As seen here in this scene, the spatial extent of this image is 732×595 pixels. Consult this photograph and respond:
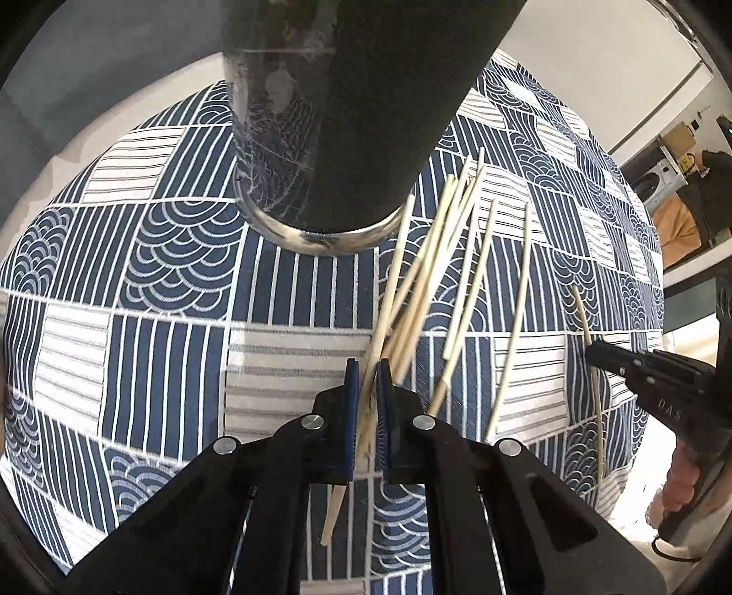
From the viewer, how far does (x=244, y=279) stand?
13.7 cm

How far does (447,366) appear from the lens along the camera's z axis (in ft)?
0.479

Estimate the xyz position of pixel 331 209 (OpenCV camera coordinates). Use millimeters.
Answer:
(-15, -40, 123)

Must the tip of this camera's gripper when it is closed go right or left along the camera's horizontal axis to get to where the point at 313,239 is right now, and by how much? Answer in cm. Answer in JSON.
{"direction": "left", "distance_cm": 2.6}

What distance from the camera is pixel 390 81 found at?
0.063 metres

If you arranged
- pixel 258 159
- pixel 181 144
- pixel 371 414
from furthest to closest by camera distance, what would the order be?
1. pixel 181 144
2. pixel 371 414
3. pixel 258 159

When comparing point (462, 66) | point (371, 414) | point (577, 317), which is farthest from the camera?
point (577, 317)

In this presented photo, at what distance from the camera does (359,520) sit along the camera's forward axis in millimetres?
111

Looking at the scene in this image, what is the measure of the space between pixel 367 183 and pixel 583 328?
0.677ft

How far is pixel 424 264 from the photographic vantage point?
0.160 meters

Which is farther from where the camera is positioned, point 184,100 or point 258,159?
point 184,100

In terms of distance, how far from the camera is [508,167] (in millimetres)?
221

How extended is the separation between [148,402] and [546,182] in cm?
36.8

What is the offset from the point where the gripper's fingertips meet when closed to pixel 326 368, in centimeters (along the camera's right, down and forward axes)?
(-1.8, -0.1, 0.3)

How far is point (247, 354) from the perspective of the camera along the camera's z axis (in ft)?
0.413

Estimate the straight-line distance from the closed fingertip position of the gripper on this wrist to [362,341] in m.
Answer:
0.017

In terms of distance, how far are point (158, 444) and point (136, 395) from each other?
0.090 feet

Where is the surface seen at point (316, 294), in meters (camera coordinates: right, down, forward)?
(-0.025, -0.002, 0.143)

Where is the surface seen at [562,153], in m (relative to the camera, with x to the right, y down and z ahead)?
(0.270, -0.198, 0.278)

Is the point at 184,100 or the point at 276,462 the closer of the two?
the point at 276,462

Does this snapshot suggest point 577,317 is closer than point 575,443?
No

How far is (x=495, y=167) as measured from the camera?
21.4 centimetres

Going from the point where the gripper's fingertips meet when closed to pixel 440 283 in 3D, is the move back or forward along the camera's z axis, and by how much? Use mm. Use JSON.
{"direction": "forward", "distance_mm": 32}

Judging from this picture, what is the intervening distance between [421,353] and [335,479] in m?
0.095

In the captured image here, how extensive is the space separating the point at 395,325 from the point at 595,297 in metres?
0.211

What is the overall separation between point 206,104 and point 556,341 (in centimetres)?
33.6

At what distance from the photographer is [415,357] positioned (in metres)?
0.145
